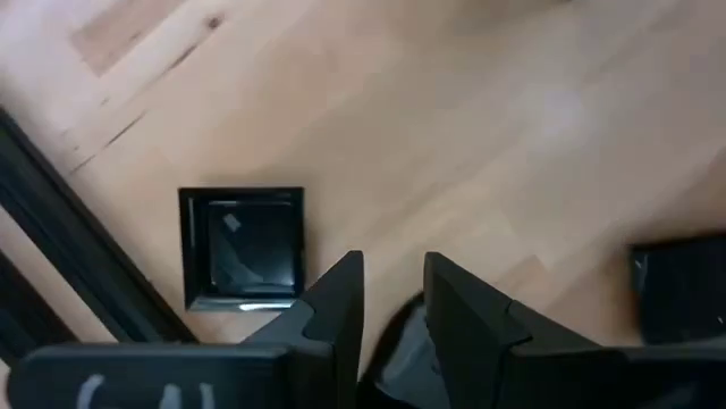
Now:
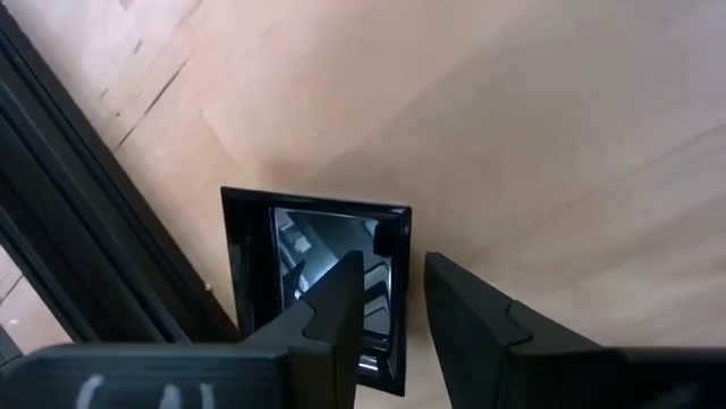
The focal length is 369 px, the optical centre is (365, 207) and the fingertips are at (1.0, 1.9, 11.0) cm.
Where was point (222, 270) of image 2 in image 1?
[165, 263]
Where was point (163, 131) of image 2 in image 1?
[121, 159]
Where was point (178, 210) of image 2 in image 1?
[125, 218]
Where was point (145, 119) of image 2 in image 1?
[104, 151]
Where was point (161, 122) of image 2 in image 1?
[120, 152]
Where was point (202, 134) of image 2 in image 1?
[155, 160]
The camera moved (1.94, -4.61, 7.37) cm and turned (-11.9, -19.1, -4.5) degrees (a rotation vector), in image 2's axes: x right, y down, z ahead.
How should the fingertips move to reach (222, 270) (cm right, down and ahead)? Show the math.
In image 1: (165, 263)
Lens distortion: small
Without the rotation = (165, 263) rotated by (11.9, 19.1, 4.5) degrees = (305, 174)
Disparity in y = 174 - 270 = -96 px
Pixels from centre = 174 - 207 = -33 px
Depth = (focal length * move down - pixels from centre * move ahead) / disparity = (369 * (-4.61) - (-33) * 7.37) / (-96) = (-1701.09 - (-243.21)) / (-96) = -1457.88 / (-96) = 15.2 cm
Right of the camera = (x - centre x) * depth / focal length = (222 - 365) * 15.2 / 369 = -5.9 cm
Down from the camera = (y - centre y) * depth / focal length = (270 - 207) * 15.2 / 369 = 2.6 cm
From the fingertips = (right, down, depth) - fingertips = (-5.9, 2.6, 15.2) - (1.0, 1.9, 11.0) = (-6.9, 0.7, 4.2) cm
Between the fingers? no
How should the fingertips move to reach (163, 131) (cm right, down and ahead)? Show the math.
In image 1: (121, 159)
Lens distortion: small
Without the rotation = (121, 159) rotated by (11.9, 19.1, 4.5) degrees = (270, 77)
Disparity in x = 270 - 163 = 107 px
Pixels from centre = 270 - 365 = -95 px
Depth = (focal length * move right - pixels from centre * move ahead) / disparity = (369 * 1.94 - (-95) * 7.37) / 107 = (715.86 - (-700.15)) / 107 = 1416.01 / 107 = 13.2 cm
Right of the camera = (x - centre x) * depth / focal length = (163 - 365) * 13.2 / 369 = -7.2 cm
Down from the camera = (y - centre y) * depth / focal length = (131 - 207) * 13.2 / 369 = -2.7 cm
From the fingertips = (right, down, depth) - fingertips = (-7.2, -2.7, 13.2) - (1.0, 1.9, 11.0) = (-8.2, -4.6, 2.2) cm
Between the fingers? no
